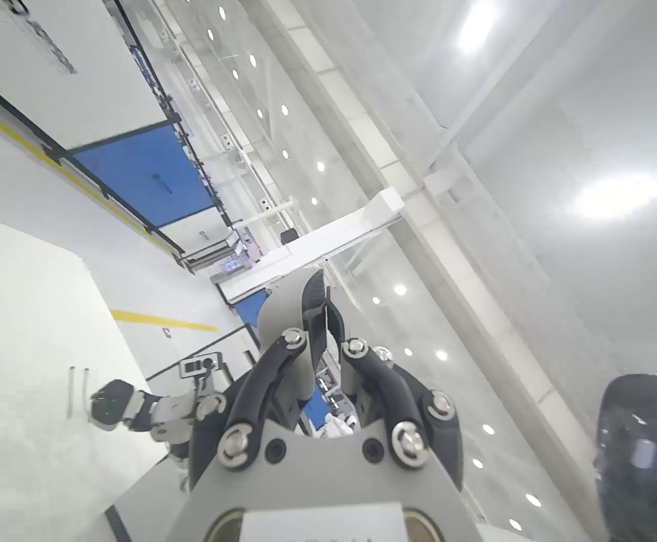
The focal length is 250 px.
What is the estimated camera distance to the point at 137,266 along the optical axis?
206.2cm

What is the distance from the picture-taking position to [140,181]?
2215 mm

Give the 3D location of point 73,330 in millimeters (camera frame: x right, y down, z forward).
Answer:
(-532, 92, 479)

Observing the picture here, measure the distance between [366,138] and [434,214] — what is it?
53.11 inches

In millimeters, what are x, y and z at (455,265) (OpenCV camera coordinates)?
(1619, -261, 2859)

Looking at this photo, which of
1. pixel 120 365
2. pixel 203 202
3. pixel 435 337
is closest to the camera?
pixel 120 365

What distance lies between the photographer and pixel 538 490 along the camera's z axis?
10.637ft

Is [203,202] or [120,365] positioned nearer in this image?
[120,365]

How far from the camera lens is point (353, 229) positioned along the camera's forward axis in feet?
10.92

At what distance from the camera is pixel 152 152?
2042 millimetres

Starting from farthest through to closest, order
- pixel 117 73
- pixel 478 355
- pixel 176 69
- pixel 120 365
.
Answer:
pixel 176 69, pixel 478 355, pixel 117 73, pixel 120 365

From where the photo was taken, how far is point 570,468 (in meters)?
2.77

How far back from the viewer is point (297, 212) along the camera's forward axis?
528.3cm

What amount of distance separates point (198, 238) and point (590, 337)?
492.6 centimetres

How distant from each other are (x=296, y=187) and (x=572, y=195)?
14.516 feet

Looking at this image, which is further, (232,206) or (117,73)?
(232,206)

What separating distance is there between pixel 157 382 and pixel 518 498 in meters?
5.45

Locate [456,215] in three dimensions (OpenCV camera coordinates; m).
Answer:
(1.582, -0.859, 2.770)

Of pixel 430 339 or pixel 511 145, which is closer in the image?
pixel 511 145

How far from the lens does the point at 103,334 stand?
1.814 ft

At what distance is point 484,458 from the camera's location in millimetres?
3866

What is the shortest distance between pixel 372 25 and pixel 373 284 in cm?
352.6

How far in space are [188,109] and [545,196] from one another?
6529mm
